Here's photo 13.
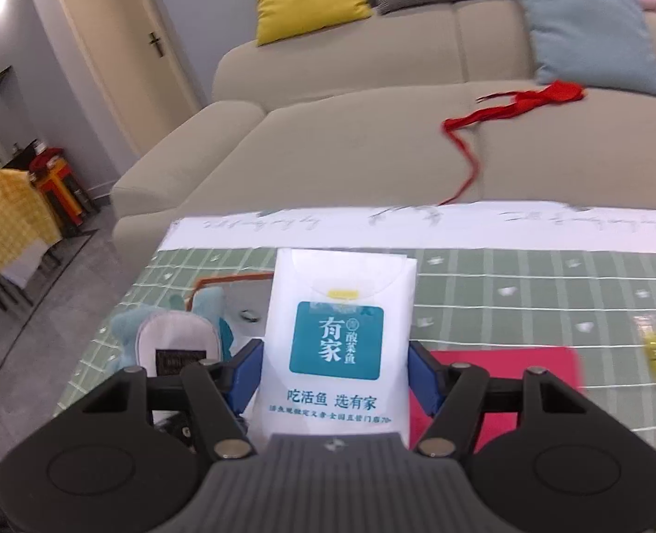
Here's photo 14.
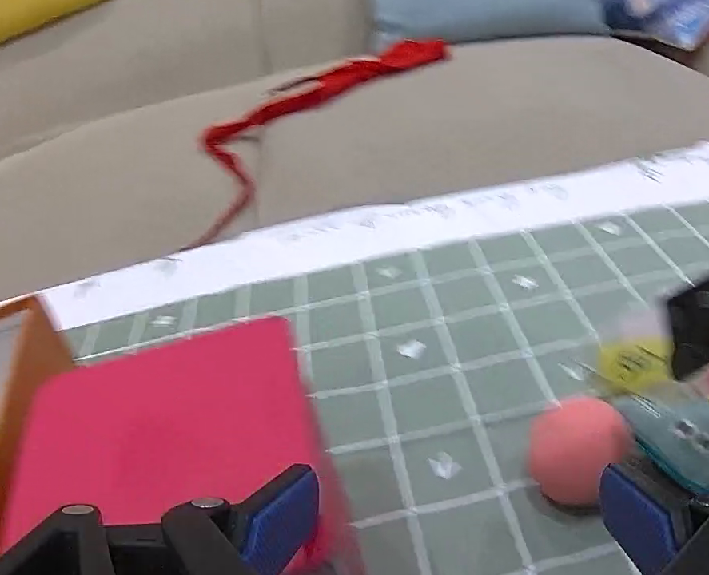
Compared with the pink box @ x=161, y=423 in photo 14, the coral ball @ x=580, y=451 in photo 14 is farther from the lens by 2 in.
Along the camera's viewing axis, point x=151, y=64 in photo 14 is 43 in out.
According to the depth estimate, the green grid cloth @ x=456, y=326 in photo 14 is 15 in from the camera.
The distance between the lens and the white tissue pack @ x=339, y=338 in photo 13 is 6 in.
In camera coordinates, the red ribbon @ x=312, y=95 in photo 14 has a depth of 31 in.
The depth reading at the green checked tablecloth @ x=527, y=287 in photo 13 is 14 in.
